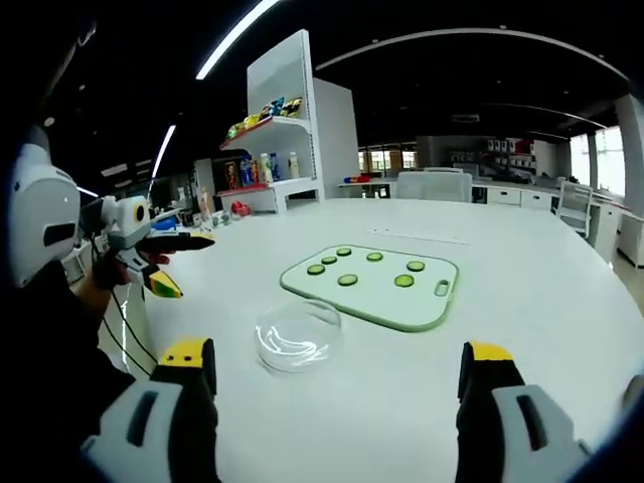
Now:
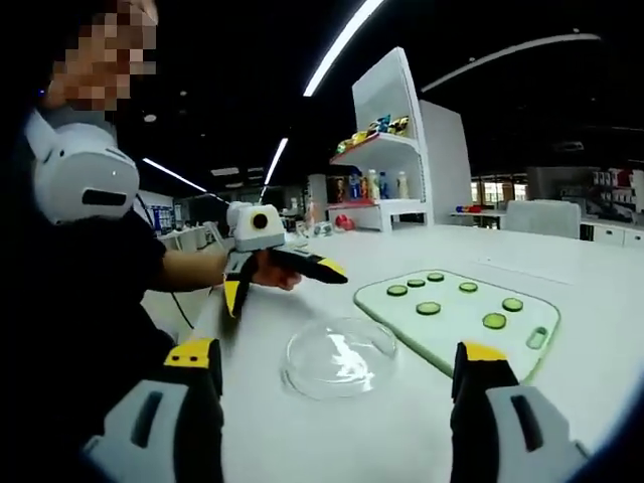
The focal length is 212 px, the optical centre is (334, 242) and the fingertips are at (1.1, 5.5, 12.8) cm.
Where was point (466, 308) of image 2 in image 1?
[378, 274]
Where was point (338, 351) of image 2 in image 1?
[295, 330]
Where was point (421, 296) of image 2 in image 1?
[337, 271]
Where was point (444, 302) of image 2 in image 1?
[358, 272]
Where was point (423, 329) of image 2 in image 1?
[349, 297]
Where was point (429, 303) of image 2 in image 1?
[346, 275]
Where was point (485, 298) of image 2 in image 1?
[391, 264]
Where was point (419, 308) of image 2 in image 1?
[340, 281]
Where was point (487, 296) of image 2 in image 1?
[393, 262]
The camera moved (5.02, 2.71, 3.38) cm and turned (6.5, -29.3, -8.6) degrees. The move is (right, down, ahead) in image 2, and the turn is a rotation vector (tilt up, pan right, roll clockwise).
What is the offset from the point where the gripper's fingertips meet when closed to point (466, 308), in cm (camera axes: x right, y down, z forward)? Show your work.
Same point in image 1: (378, 274)
Lens distortion: too large to triangulate
Depth ≈ 22.8 cm
Right of the camera ≈ 17.2 cm
Down from the camera ≈ 8.6 cm
Offset = (right, down, depth) - fingertips = (17.2, 8.6, 22.8) - (1.1, 5.5, 12.8) = (16.1, 3.1, 10.0) cm
Between the fingers? no
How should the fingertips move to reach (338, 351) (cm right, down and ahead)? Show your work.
Same point in image 1: (295, 330)
Lens distortion: too large to triangulate
Depth ≈ 19.8 cm
Right of the camera ≈ 0.4 cm
Down from the camera ≈ 11.2 cm
Offset = (right, down, depth) - fingertips = (0.4, 11.2, 19.8) - (1.1, 5.5, 12.8) = (-0.7, 5.7, 7.0) cm
Between the fingers? no
